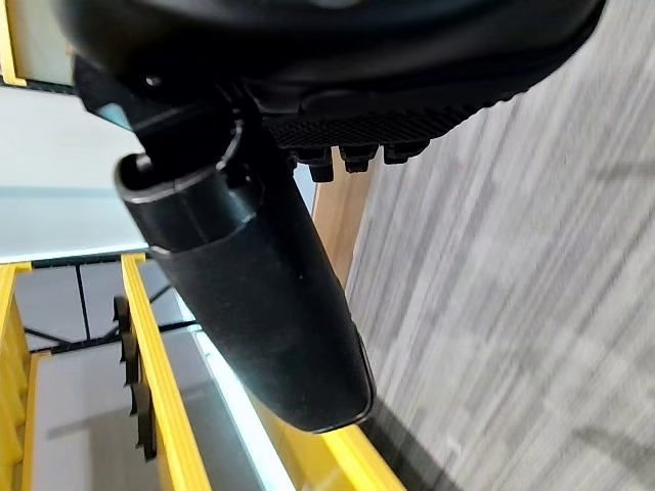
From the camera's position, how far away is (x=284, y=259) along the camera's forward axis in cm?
7.0

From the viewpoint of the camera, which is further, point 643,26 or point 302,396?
point 643,26

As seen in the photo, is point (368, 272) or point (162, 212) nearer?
point (162, 212)

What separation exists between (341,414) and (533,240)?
2.156ft

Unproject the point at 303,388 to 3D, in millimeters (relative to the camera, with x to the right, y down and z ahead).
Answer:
(-7, 38, 86)

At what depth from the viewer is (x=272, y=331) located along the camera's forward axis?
0.257ft

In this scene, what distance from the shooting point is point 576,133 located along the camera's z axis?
21.23 inches

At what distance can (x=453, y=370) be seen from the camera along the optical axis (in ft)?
2.542

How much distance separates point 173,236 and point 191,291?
0.58 inches

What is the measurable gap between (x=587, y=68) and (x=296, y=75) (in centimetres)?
69.7

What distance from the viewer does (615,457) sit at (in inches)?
20.48

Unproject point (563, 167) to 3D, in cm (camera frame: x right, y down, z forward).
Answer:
(42.5, -15.4, 56.1)

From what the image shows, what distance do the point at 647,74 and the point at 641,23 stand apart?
0.080 meters

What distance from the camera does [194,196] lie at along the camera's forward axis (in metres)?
0.061

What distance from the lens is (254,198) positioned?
0.212ft

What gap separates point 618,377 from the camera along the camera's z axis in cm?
51.4

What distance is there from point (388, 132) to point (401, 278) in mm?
843

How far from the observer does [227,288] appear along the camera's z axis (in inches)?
2.84

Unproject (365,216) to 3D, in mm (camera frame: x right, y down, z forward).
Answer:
(125, -118, 998)

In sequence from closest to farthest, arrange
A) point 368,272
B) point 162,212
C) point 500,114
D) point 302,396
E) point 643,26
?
point 162,212, point 302,396, point 643,26, point 500,114, point 368,272

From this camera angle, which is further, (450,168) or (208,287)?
(450,168)

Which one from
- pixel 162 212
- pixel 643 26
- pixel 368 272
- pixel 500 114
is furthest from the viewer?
pixel 368 272

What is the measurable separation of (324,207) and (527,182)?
49.8 centimetres
